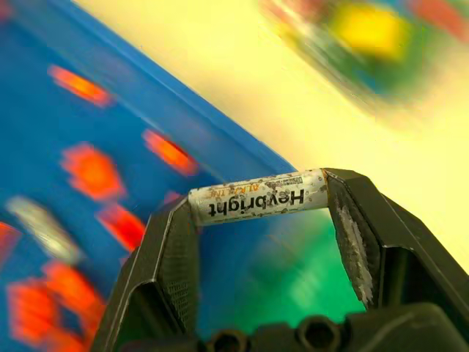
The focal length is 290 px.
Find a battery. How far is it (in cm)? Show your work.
Pixel: (294, 192)
Opposite edges: (191, 208), (326, 187)
Size in the image = sqrt((326 - 191)^2 + (208 - 187)^2) = 137 px
Physical size: about 4.5 cm
Depth = focal length * physical size / size in the image = 290 * 4.5 / 137 = 9.5 cm
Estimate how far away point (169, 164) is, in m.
0.205
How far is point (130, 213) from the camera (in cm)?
19.3
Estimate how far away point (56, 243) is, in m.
0.181
